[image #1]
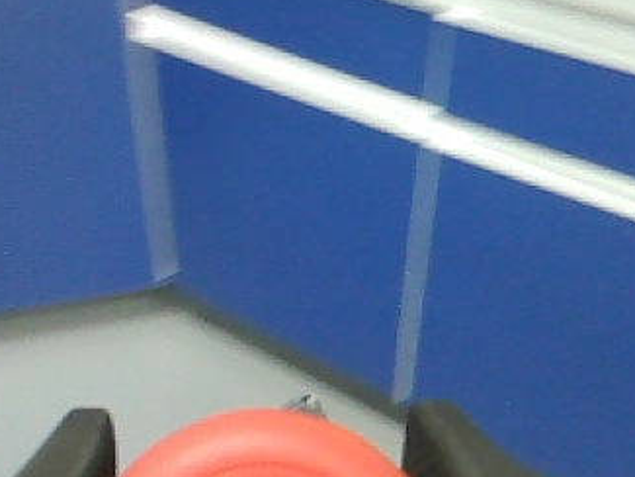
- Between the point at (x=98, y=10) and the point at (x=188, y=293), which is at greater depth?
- the point at (x=188, y=293)
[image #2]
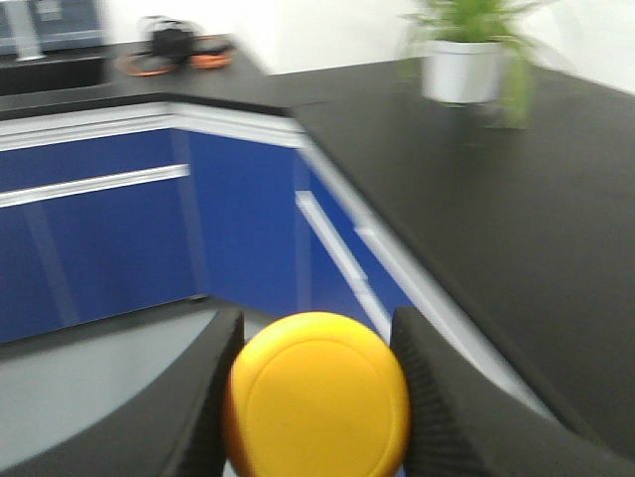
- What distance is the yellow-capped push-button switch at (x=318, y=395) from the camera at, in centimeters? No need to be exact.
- 9 centimeters
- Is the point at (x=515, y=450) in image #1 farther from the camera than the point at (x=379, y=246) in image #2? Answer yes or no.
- yes
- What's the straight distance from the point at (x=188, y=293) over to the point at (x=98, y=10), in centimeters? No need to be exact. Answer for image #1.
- 59 centimeters
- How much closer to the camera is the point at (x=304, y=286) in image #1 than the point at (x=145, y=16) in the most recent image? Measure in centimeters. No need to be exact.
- 50 centimeters
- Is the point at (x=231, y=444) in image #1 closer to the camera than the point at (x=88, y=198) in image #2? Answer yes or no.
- yes
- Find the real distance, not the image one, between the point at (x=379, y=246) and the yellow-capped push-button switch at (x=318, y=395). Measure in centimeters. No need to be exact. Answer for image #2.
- 69 centimeters
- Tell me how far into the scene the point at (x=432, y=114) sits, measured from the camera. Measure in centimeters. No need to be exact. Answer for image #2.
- 106 centimeters
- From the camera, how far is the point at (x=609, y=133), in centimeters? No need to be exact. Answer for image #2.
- 92 centimeters
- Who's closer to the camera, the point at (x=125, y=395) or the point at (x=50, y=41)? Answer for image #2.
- the point at (x=125, y=395)
